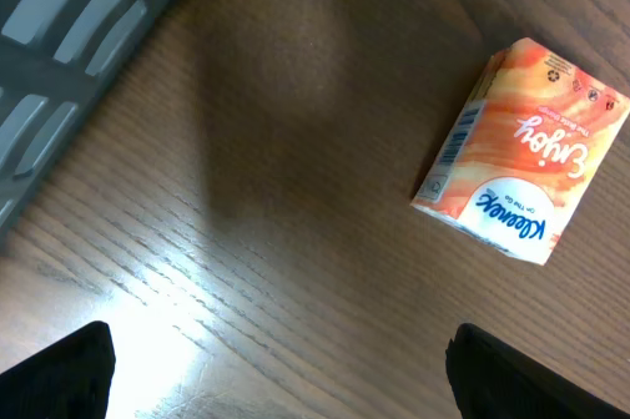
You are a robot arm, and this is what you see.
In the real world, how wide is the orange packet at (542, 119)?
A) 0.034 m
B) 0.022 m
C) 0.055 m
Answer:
C
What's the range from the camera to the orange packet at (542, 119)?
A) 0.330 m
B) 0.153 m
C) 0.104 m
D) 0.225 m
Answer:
B
